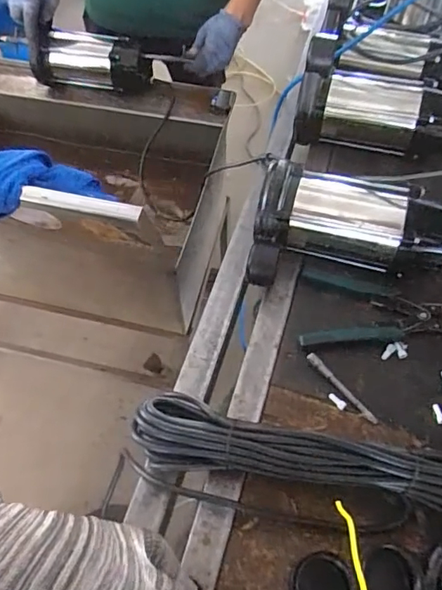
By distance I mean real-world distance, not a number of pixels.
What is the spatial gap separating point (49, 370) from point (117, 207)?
2.898ft

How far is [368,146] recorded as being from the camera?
2.465 feet

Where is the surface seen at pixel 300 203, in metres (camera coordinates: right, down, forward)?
(0.099, -0.114, 0.607)

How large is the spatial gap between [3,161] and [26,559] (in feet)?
1.633

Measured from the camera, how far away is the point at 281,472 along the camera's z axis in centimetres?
47.3

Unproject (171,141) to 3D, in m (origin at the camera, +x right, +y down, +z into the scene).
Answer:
(-0.108, -0.335, 1.049)

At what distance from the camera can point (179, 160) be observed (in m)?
1.070

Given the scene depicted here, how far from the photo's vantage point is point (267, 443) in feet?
1.565

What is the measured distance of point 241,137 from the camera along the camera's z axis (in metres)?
1.945

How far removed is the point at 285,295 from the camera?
2.059ft

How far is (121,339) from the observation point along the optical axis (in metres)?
1.416

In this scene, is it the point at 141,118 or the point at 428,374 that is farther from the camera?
the point at 141,118

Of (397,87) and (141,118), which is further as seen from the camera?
(141,118)

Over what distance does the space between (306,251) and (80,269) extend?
1.384 feet

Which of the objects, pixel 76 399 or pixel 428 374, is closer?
pixel 428 374

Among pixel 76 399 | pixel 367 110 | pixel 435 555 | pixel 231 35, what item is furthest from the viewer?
pixel 76 399

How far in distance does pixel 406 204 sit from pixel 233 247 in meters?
0.223

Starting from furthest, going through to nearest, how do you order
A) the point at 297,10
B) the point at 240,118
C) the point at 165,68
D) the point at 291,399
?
1. the point at 297,10
2. the point at 240,118
3. the point at 165,68
4. the point at 291,399

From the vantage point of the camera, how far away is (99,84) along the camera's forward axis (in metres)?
1.009

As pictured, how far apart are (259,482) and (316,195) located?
0.340 m

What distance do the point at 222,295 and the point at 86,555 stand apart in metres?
0.411

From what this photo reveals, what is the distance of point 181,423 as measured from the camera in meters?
0.492

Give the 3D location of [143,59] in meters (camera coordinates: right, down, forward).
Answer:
(-0.161, -0.485, 0.978)
